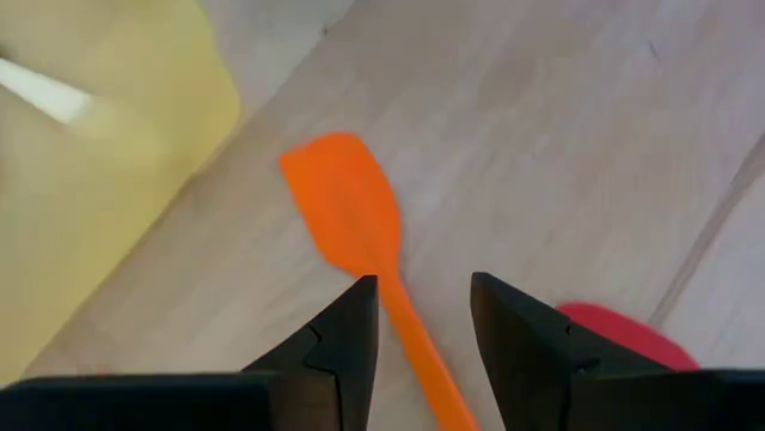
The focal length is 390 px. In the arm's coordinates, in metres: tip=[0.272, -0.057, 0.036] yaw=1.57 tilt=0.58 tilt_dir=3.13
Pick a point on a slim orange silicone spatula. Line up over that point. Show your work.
Slim orange silicone spatula: at (357, 244)
Spot straight below the gripper: (411, 293)
Offset right in the image: about -0.021 m
Offset up in the image: about 0.020 m
Image right, in the arm's axes = (cos(yaw), sin(yaw)) = (cos(1.57), sin(1.57)) = (0.001, 1.000)
Image up, in the arm's axes = (-sin(yaw), cos(yaw)) = (-1.000, 0.001)
Move = offset right * image right + offset up * image up = -0.021 * (0.001, 1.000) + 0.020 * (-1.000, 0.001) = (-0.020, -0.021) m
Goal = tip + move = (0.272, -0.057) + (-0.020, -0.021) = (0.252, -0.078) m
Distance to move = sqrt((-0.020)^2 + (-0.021)^2) = 0.029 m
Already lined up (within 0.02 m)? 0.029 >= 0.02, so no
